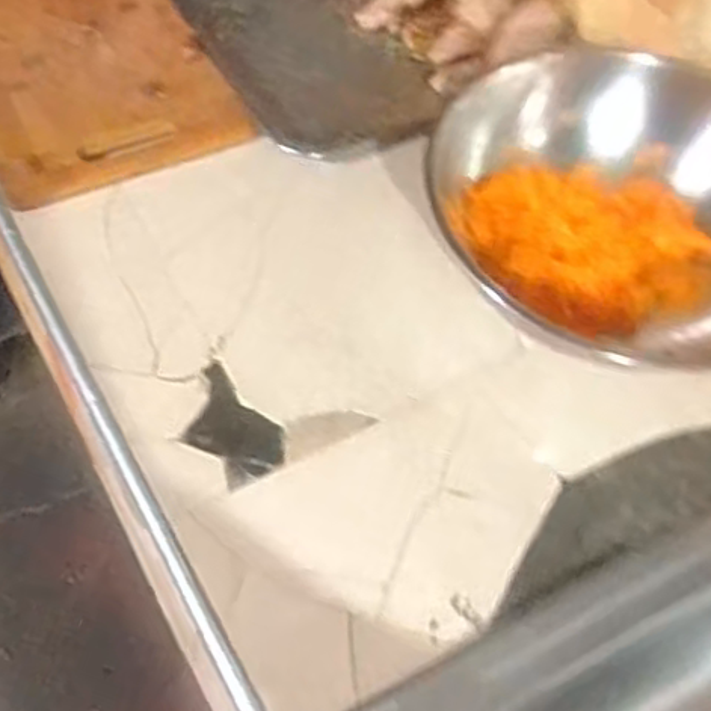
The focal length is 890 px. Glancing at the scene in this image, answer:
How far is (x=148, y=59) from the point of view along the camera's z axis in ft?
2.666

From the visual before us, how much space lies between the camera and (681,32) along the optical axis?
80.3 centimetres

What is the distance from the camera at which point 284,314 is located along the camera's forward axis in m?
0.711

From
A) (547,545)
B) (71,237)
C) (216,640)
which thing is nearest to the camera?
(216,640)

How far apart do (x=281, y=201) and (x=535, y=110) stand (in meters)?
0.216

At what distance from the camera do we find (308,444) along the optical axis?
0.655m

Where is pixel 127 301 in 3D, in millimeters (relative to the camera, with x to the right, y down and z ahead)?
(-187, -43, 698)

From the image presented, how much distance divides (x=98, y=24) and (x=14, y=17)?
0.267 feet

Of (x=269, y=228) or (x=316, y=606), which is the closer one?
(x=316, y=606)

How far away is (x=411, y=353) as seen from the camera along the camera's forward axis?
0.710 meters

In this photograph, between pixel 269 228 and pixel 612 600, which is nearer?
pixel 612 600

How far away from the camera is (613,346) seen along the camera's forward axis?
71.8 centimetres

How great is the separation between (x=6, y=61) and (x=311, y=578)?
1.781 feet

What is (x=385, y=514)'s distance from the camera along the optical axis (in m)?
0.634

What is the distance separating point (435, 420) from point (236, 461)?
0.506ft

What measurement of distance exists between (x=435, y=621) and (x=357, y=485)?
10.7 centimetres

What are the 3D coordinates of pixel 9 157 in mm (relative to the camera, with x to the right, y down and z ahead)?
(-299, -170, 732)

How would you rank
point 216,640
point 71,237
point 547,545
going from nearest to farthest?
point 216,640
point 547,545
point 71,237

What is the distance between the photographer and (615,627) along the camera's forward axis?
0.617 metres

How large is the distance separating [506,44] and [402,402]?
37.0 centimetres

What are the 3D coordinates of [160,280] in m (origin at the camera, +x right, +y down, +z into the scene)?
(-0.163, -0.062, 0.716)

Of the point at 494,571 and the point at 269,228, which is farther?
the point at 269,228

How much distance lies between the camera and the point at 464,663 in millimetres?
581
